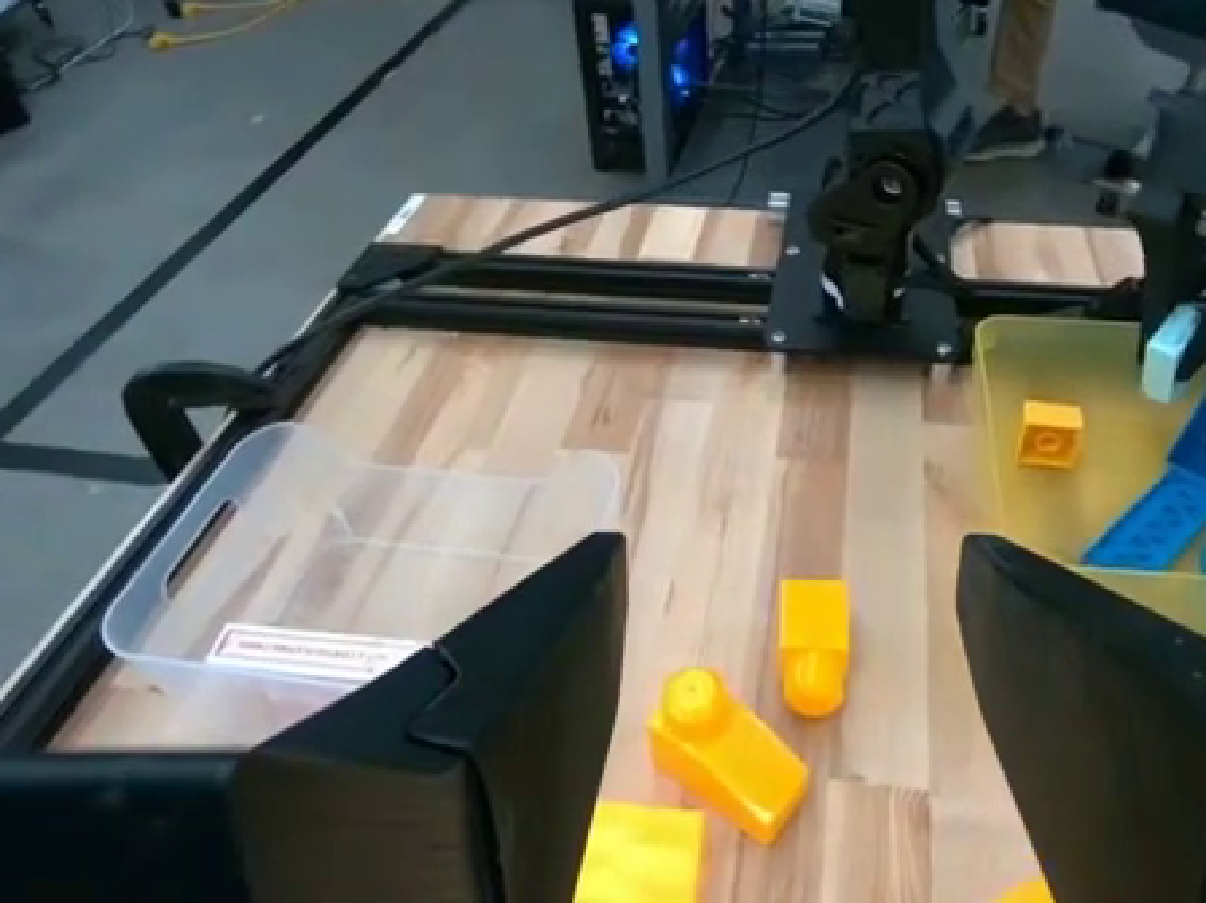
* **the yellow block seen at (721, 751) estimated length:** 7.0 cm.
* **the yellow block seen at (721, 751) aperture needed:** 4.1 cm.
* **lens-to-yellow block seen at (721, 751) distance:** 35.1 cm.
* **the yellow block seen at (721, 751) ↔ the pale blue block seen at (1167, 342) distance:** 29.3 cm.
